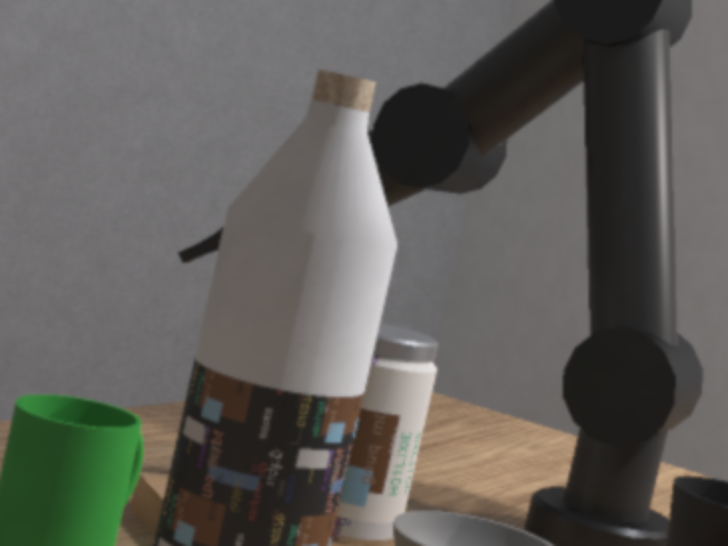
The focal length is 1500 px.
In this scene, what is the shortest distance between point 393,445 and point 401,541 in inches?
4.05

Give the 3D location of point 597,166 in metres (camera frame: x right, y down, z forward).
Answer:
(0.180, -0.082, 1.145)

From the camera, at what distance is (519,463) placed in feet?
4.756

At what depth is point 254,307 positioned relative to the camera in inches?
28.88

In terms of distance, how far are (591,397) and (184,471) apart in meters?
0.455

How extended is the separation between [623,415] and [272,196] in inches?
18.61

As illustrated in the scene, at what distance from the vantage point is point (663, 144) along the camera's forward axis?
114.0cm

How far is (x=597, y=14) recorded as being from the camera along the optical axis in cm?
112.6

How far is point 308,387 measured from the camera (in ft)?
2.415

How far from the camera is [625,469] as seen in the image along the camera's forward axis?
1.137 metres

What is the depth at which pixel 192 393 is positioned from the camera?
0.760m

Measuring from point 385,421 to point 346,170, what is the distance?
0.342m

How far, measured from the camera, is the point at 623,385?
1.118 meters

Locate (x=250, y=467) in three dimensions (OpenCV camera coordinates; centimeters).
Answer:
(-5.5, 9.4, 73.7)
